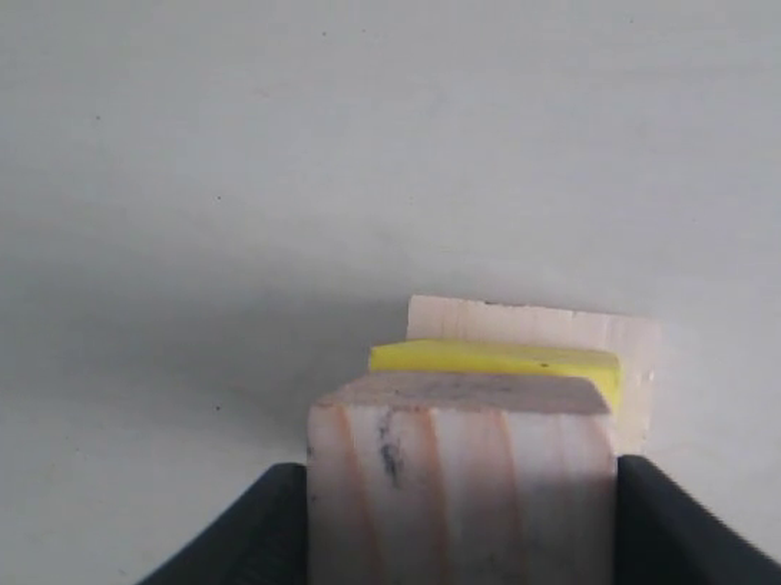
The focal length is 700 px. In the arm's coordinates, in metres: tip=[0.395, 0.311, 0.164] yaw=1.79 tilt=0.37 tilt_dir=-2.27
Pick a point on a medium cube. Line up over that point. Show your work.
Medium cube: pixel (463, 531)
Going straight down, the gripper lands at: (458, 515)
Error right in the picture ~ 0.002 m
Error up in the picture ~ 0.001 m
Picture right, in the arm's axes = (cos(yaw), sin(yaw)) = (cos(1.79), sin(1.79)) = (-0.217, 0.976)
Picture up, in the arm's axes = (-sin(yaw), cos(yaw)) = (-0.976, -0.217)
Move = error right * picture right + error up * picture up = 0.002 * (-0.217, 0.976) + 0.001 * (-0.976, -0.217) = (-0.001, 0.002) m
Target = tip + move = (0.395, 0.311) + (-0.001, 0.002) = (0.394, 0.313) m
Distance to move = sqrt((-0.001)**2 + 0.002**2) = 0.002 m
Already lined up (within 0.02 m)? 0.002 < 0.02, so yes
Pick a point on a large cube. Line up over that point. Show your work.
Large cube: pixel (639, 374)
Going straight down, the gripper lands at: (458, 515)
Error right in the picture ~ 0.034 m
Error up in the picture ~ 0.011 m
Picture right, in the arm's axes = (cos(yaw), sin(yaw)) = (cos(1.79), sin(1.79)) = (-0.217, 0.976)
Picture up, in the arm's axes = (-sin(yaw), cos(yaw)) = (-0.976, -0.217)
Move = error right * picture right + error up * picture up = 0.034 * (-0.217, 0.976) + 0.011 * (-0.976, -0.217) = (-0.018, 0.031) m
Target = tip + move = (0.395, 0.311) + (-0.018, 0.031) = (0.377, 0.342) m
Distance to move = sqrt((-0.018)**2 + 0.031**2) = 0.036 m
Already lined up (within 0.02 m)? 0.036 >= 0.02, so no
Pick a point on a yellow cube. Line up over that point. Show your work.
Yellow cube: pixel (495, 360)
Going straight down, the gripper lands at: (458, 515)
Error right in the picture ~ -0.002 m
Error up in the picture ~ 0.020 m
Picture right, in the arm's axes = (cos(yaw), sin(yaw)) = (cos(1.79), sin(1.79)) = (-0.217, 0.976)
Picture up, in the arm's axes = (-sin(yaw), cos(yaw)) = (-0.976, -0.217)
Move = error right * picture right + error up * picture up = -0.002 * (-0.217, 0.976) + 0.020 * (-0.976, -0.217) = (-0.019, -0.006) m
Target = tip + move = (0.395, 0.311) + (-0.019, -0.006) = (0.376, 0.305) m
Distance to move = sqrt((-0.019)**2 + (-0.006)**2) = 0.01992 m
Already lined up (within 0.02 m)? 0.01992 < 0.02, so yes
